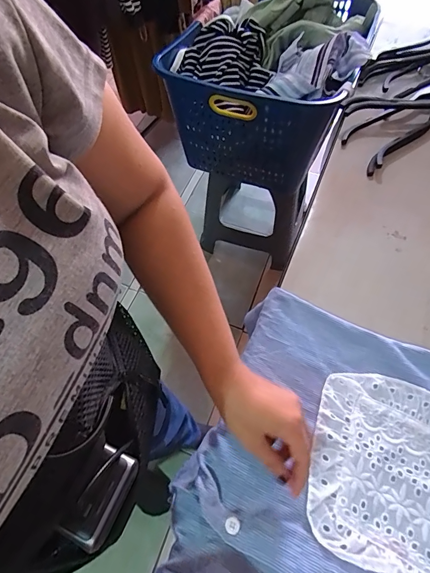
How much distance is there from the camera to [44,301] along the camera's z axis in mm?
182

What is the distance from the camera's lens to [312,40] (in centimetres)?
79.7

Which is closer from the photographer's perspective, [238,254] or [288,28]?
[288,28]

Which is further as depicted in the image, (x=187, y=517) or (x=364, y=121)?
(x=364, y=121)

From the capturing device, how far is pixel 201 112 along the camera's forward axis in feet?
2.566

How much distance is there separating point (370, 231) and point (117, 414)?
462 millimetres

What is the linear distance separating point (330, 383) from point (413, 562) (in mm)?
170

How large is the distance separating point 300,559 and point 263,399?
0.150 metres

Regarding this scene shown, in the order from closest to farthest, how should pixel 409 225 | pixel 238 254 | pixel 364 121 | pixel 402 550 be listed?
1. pixel 402 550
2. pixel 409 225
3. pixel 364 121
4. pixel 238 254

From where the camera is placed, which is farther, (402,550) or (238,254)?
(238,254)

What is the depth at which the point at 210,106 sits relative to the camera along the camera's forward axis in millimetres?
748

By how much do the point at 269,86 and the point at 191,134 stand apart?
8.28 inches

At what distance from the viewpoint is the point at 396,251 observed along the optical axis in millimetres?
559

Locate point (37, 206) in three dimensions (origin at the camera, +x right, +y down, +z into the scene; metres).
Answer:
(-0.088, -0.041, 0.179)

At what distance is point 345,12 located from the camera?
910mm

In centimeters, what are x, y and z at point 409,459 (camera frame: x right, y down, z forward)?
(20.9, 18.2, 43.4)

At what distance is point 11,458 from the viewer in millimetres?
180

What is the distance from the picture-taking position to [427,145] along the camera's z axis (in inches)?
25.31

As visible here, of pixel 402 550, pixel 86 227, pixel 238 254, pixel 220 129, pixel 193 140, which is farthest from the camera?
pixel 238 254

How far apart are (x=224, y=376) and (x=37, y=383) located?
214 millimetres

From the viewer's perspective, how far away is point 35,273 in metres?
0.180

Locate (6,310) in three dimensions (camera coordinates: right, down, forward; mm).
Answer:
(-95, 10, 169)

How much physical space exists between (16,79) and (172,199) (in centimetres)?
18.5
